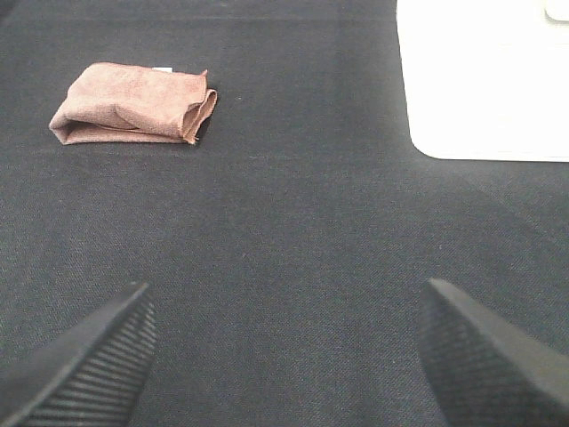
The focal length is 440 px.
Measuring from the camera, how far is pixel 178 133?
0.487m

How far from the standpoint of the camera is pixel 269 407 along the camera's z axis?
12.80 inches

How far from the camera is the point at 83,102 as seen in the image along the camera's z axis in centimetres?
49.3

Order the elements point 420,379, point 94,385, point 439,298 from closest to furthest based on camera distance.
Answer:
point 94,385
point 439,298
point 420,379

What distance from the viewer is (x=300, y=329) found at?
361 millimetres

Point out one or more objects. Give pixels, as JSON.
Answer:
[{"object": "white bin", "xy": [484, 80]}]

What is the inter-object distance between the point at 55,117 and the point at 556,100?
0.507 metres

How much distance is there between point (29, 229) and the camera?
440 millimetres

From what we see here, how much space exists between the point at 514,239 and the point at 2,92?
0.624 meters

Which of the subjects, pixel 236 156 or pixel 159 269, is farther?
pixel 236 156

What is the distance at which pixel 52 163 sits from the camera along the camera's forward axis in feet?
1.626

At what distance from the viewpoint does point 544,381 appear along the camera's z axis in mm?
71

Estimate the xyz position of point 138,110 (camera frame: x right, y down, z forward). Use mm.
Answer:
(-159, -95, 484)

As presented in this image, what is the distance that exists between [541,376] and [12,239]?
473mm

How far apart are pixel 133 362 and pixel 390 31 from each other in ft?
1.988

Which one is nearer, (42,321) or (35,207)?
(42,321)

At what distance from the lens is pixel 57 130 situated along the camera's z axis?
1.657 ft

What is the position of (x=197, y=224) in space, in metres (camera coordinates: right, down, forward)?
(-0.085, 0.026, 0.433)
